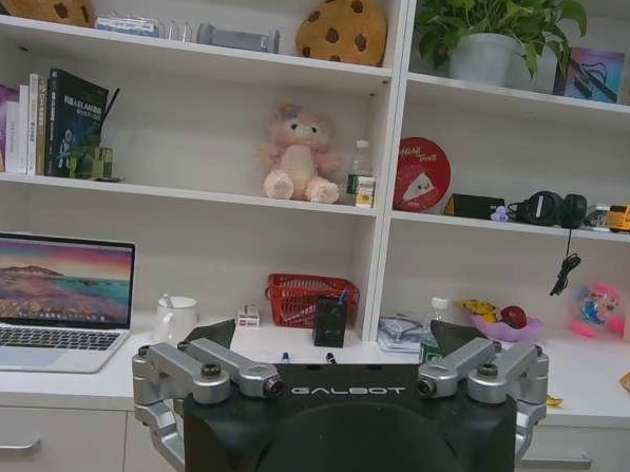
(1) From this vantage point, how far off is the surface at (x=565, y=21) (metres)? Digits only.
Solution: 1.25
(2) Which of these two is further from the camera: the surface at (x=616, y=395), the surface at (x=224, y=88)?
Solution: surface at (x=224, y=88)
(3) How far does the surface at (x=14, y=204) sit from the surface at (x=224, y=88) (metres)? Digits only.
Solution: 0.67
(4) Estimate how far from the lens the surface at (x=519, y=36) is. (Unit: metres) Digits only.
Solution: 1.06
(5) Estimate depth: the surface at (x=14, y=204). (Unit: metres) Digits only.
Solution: 1.12
